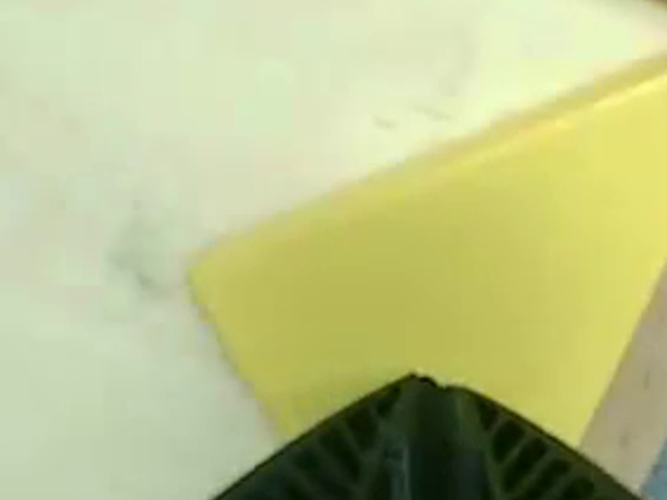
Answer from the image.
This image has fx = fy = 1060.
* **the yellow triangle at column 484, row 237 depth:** 4.5 inches
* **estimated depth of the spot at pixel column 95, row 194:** 5.0 inches
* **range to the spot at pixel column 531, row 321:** 4.6 inches
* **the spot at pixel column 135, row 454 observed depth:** 5.5 inches
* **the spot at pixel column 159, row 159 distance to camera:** 4.9 inches
